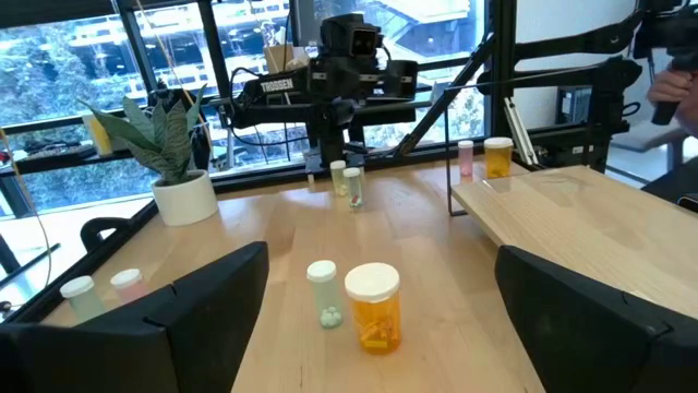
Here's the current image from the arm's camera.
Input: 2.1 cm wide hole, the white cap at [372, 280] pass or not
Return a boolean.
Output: false
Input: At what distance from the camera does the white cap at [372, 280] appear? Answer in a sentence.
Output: It's about 29.5 cm away.
